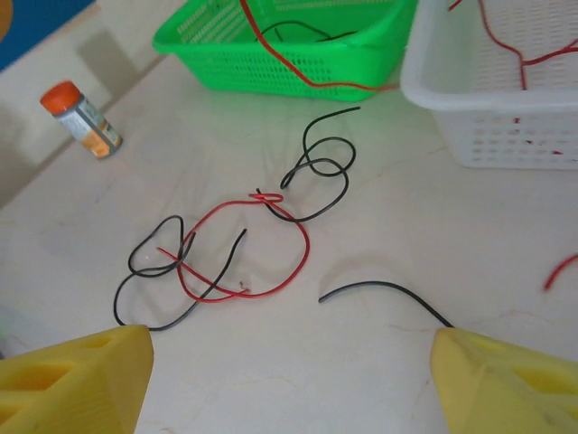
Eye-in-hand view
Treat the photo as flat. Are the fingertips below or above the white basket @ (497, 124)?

below

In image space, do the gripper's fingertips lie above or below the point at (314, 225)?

below

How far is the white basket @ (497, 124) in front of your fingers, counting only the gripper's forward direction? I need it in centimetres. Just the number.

17.7

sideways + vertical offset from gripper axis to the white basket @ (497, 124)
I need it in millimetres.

141 to the right, 21 up

